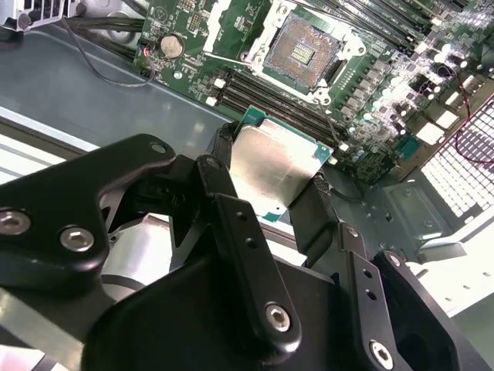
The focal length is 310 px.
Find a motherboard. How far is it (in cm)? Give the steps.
Location: (374, 77)
Edges: (177, 91), (477, 91)
Apparent size = 477 - 177 = 300 px
Actual size ≈ 29.4 cm
Distance = focal length × actual size / apparent size = 310 × 29.4 / 300 = 30.4 cm
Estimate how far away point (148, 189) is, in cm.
10.5
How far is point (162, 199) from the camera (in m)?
0.108
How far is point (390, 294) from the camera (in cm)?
10.4
